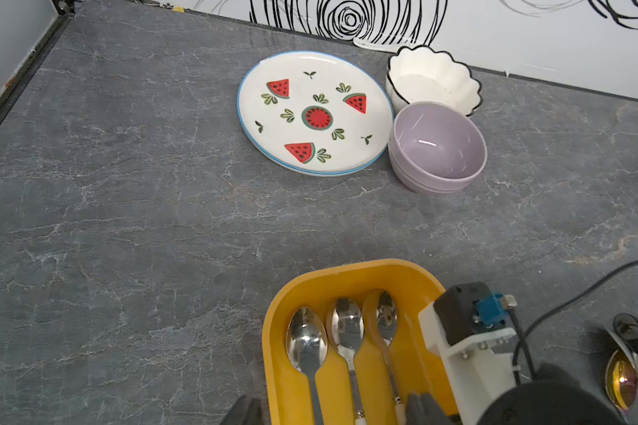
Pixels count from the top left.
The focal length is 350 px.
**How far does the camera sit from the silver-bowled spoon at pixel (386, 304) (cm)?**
about 33.7 centimeters

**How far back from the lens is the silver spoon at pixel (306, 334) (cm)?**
about 31.2 centimeters

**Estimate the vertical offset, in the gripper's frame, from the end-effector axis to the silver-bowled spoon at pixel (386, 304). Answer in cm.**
13.9 centimeters down

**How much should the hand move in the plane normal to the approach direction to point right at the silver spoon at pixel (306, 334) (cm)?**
2.3 centimeters left / 14.4 centimeters down

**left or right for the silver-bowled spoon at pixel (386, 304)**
right

